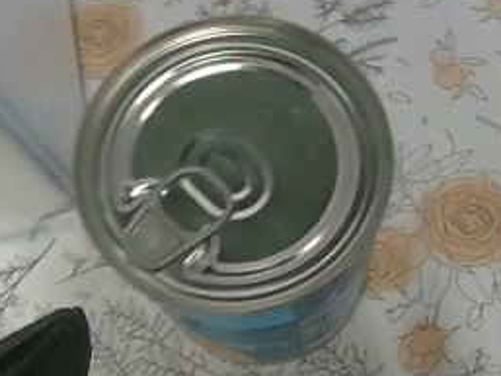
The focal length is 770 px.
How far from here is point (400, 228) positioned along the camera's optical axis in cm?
30.7

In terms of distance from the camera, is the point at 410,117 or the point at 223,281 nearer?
the point at 223,281

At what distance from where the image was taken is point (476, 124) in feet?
1.049

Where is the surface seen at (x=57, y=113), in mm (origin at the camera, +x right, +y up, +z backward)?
(-70, 27, -288)

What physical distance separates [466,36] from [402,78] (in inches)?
1.41

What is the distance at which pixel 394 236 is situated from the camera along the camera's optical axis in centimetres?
30.6

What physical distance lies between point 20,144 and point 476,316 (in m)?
0.179

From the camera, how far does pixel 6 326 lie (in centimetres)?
30.8

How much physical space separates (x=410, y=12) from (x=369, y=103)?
0.494ft

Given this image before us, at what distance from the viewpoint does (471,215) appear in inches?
12.05

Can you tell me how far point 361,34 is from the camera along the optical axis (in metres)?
0.339

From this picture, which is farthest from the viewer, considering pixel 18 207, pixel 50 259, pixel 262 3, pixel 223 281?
pixel 262 3

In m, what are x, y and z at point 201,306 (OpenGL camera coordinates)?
(-0.012, -0.030, -0.192)

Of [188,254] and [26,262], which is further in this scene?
[26,262]

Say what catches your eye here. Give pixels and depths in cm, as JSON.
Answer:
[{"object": "blue tin", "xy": [237, 174], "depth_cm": 20.3}]

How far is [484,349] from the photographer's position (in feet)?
0.943

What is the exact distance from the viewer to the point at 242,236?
0.647 ft

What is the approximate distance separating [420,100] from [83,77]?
147 mm
